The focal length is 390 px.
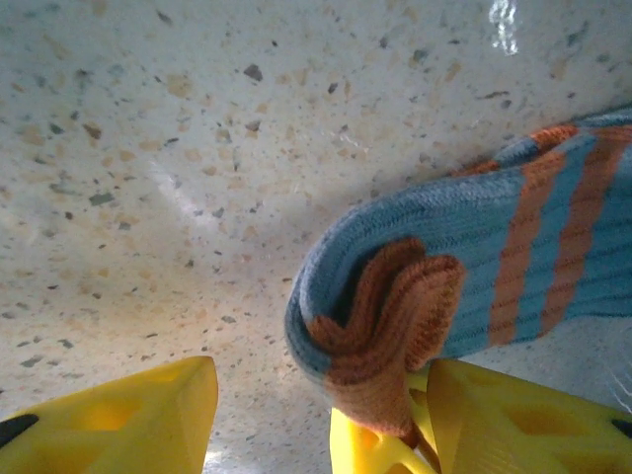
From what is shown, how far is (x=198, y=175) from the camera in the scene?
2.77 inches

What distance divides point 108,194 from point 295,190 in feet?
0.114

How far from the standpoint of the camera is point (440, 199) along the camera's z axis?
8.3 cm

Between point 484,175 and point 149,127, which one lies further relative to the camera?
point 484,175

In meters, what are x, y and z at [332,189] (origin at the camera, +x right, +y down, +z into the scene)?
(0.003, -0.010, 0.082)

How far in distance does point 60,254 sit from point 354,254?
0.193 ft

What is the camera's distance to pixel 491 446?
0.198 feet

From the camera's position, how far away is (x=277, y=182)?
76mm

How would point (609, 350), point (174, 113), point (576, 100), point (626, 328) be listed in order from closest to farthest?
point (174, 113)
point (576, 100)
point (626, 328)
point (609, 350)

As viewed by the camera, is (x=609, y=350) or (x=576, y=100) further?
(x=609, y=350)

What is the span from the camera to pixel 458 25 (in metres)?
0.064

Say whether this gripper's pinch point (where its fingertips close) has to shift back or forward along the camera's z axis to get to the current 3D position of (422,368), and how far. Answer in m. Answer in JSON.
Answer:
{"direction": "forward", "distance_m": 0.019}

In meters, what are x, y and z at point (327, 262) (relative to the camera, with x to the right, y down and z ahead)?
(0.002, 0.006, 0.084)

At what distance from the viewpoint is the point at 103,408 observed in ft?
0.232

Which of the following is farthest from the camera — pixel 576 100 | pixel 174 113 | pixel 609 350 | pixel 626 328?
pixel 609 350

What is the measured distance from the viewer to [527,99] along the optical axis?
0.080 metres

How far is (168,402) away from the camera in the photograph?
0.225ft

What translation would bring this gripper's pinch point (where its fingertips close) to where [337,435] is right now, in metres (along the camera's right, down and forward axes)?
(0.006, 0.030, 0.030)

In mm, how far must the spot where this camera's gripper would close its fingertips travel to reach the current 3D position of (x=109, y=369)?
58

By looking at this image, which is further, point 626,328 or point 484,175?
point 626,328

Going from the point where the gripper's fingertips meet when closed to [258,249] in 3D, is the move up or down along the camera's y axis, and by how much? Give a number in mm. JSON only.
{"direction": "up", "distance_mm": 31}

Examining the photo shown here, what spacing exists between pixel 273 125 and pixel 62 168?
1.39 inches

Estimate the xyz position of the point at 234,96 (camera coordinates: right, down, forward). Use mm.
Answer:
(-13, -23, 62)

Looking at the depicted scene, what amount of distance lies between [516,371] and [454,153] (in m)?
0.172

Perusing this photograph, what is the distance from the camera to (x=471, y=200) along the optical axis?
0.085m

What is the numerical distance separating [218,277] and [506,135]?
0.073 m

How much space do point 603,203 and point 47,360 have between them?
147 millimetres
